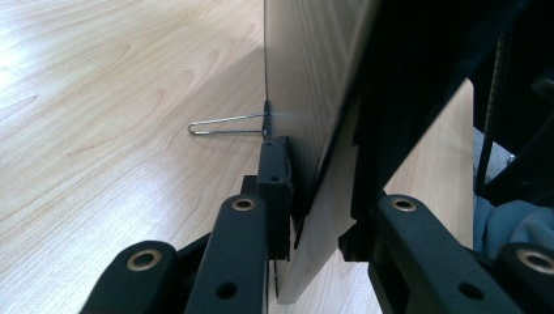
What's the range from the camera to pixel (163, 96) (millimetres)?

About 265 millimetres from the camera.

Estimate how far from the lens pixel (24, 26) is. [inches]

Somewhere near 10.0 inches.

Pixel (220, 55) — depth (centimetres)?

Around 32.3 centimetres.

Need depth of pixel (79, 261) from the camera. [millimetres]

Roughly 176 millimetres from the viewpoint.

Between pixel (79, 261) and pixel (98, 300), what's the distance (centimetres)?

That's roughly 16.1 centimetres.

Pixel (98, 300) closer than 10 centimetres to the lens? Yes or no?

yes

